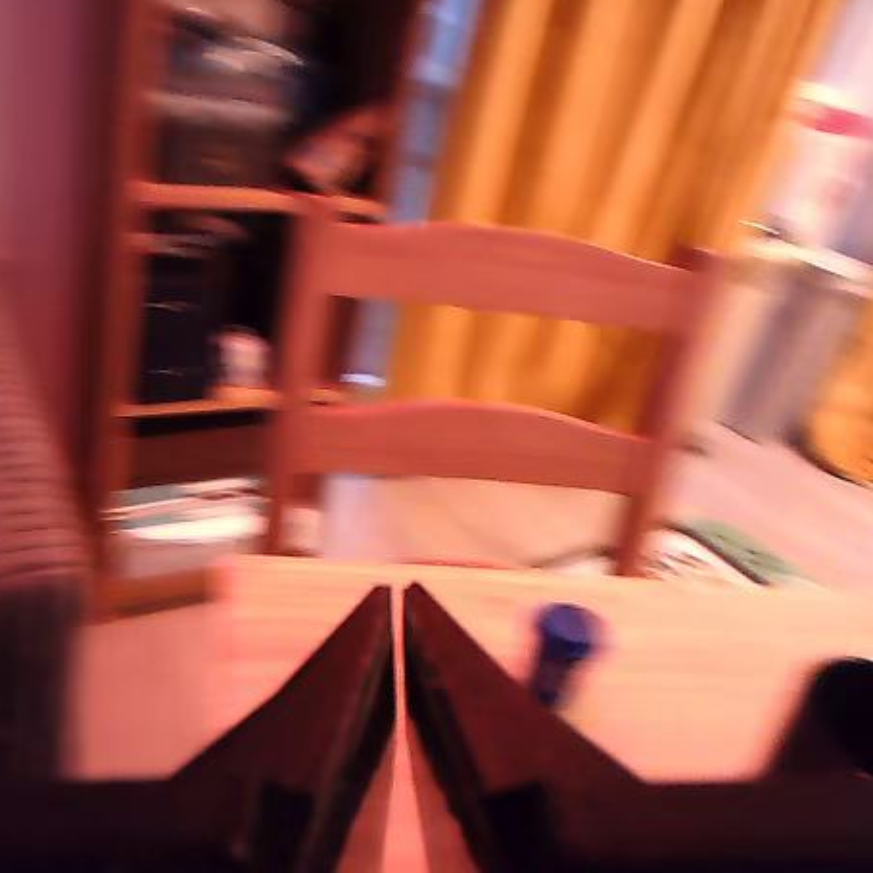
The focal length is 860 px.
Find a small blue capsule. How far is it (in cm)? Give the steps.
Position in the image: (566, 649)
Endpoints: (560, 704), (570, 604)
Size in the image = √((570 − 560)² + (704 − 604)²) = 100 px
Physical size ≈ 4.9 cm
Distance = focal length × physical size ÷ size in the image = 860 × 4.9 ÷ 100 = 42.1 cm
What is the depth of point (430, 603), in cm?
12.0
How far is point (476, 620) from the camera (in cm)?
45.0
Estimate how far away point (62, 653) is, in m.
0.67
